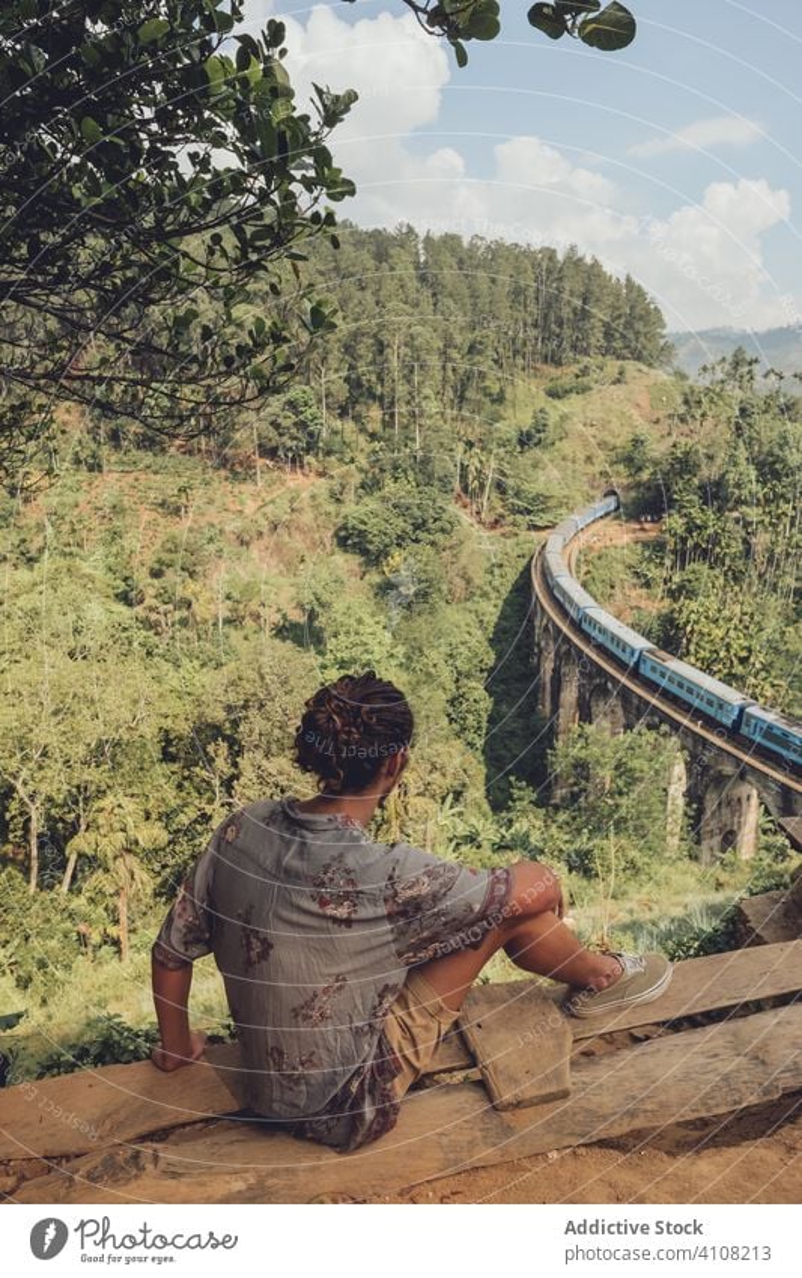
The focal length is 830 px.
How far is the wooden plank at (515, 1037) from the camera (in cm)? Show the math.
Edges: (511, 982), (511, 1110)
True span ≈ 32.1 cm
Span in the image = 1110 - 982 = 128 px
Depth = focal length * true span / span in the image = 830 * 32.1 / 128 = 208.1 cm
